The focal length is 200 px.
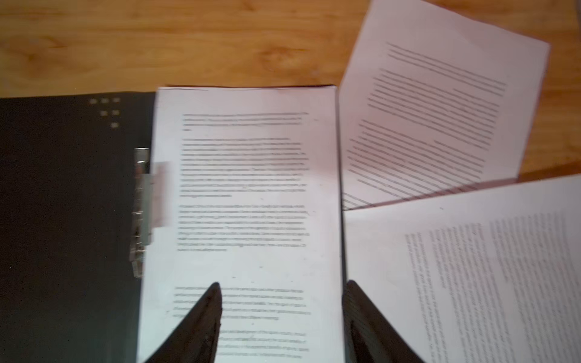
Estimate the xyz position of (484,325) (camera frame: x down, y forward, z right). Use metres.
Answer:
(0.141, 0.204, 0.202)

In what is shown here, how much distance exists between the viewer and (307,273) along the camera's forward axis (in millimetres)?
217

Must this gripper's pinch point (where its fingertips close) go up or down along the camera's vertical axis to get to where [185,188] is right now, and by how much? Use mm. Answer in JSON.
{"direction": "up", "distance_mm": 36}

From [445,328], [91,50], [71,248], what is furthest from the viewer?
[91,50]

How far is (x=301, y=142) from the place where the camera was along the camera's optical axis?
234mm

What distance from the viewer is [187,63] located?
25.3cm

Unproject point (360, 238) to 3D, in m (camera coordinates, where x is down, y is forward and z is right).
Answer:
(0.063, 0.219, 0.082)

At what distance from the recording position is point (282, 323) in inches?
8.35

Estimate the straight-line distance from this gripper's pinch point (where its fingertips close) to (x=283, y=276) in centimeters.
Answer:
13.3

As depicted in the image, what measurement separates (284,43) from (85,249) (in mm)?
324

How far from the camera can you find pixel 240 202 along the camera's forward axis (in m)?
0.23

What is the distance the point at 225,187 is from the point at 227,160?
1.14 inches

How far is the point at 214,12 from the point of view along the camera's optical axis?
26.0 centimetres

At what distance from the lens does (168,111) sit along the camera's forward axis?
0.24m

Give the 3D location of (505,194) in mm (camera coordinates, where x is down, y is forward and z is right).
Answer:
(19, 217, 237)

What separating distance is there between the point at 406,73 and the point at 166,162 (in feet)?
0.97

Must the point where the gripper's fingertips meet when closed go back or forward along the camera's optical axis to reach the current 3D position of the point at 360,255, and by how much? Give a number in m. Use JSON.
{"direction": "forward", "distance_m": 0.122}

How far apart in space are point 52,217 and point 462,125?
48.1cm

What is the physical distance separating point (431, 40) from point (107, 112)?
40.0cm

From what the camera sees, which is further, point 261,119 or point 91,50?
point 91,50

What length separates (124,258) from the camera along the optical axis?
22.7 cm

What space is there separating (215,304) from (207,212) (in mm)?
156

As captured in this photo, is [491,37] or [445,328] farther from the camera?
[491,37]

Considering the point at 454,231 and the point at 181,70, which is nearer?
the point at 454,231

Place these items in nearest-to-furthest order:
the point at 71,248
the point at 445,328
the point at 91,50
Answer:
the point at 445,328, the point at 71,248, the point at 91,50

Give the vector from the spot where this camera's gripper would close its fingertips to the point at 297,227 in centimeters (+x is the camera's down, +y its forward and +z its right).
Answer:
(0.2, 12.8, 1.6)

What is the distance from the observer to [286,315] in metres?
0.21
